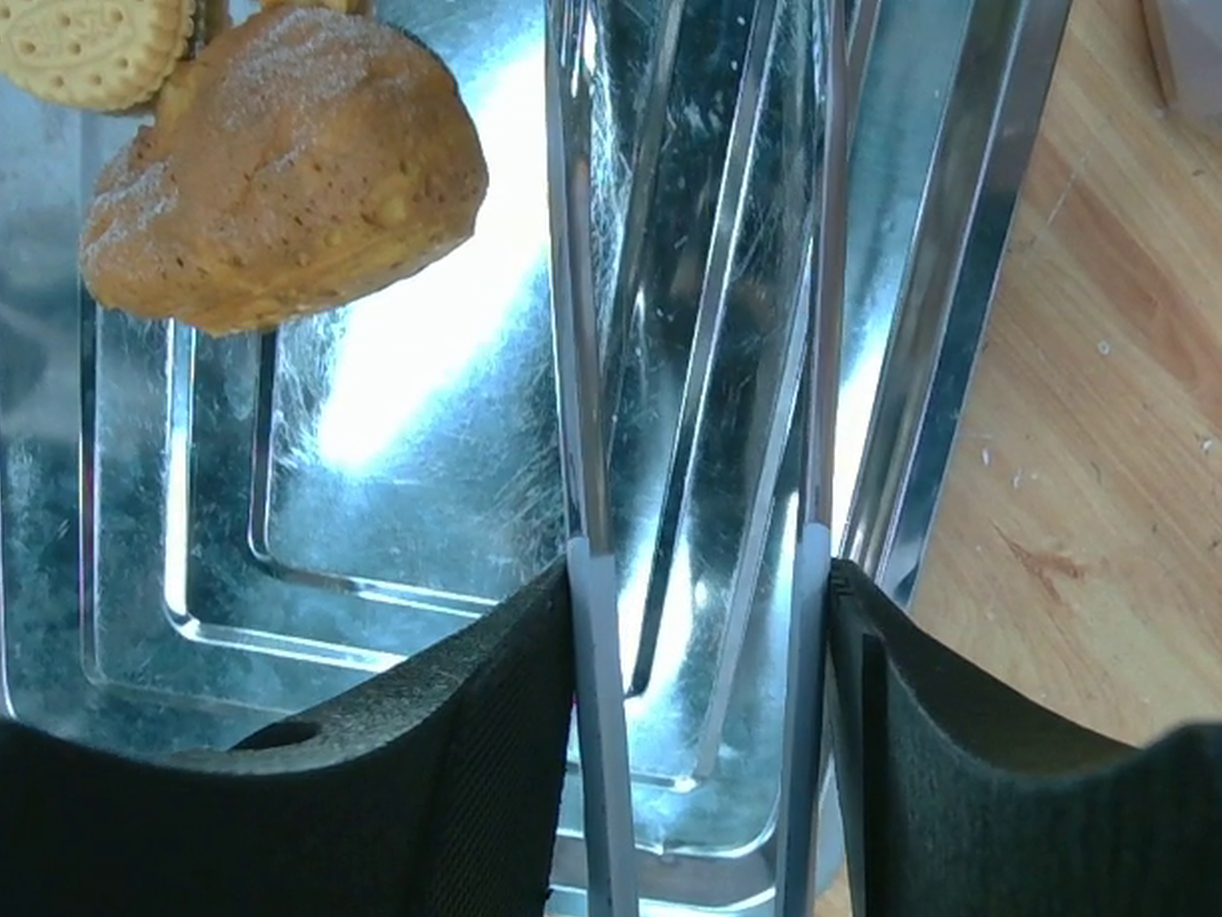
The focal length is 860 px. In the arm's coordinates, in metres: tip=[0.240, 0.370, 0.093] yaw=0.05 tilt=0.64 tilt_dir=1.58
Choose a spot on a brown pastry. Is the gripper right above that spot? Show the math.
Brown pastry: pixel (292, 192)
Going straight down, the gripper lands at: (710, 478)
Gap right in the picture ≈ -0.087 m
Gap up in the picture ≈ 0.068 m
Picture right, in the arm's axes = (cos(yaw), sin(yaw)) = (cos(0.05), sin(0.05)) = (0.999, 0.050)
Picture up, in the arm's axes = (-sin(yaw), cos(yaw)) = (-0.050, 0.999)
Move = gap right × picture right + gap up × picture up = -0.087 × (0.999, 0.050) + 0.068 × (-0.050, 0.999) = (-0.090, 0.064) m
Target = tip + move = (0.240, 0.370) + (-0.090, 0.064) = (0.150, 0.434) m
Length of the move = √((-0.090)² + 0.064²) = 0.110 m
Lined up (within 0.02 m)? 0.110 ≥ 0.02, so no
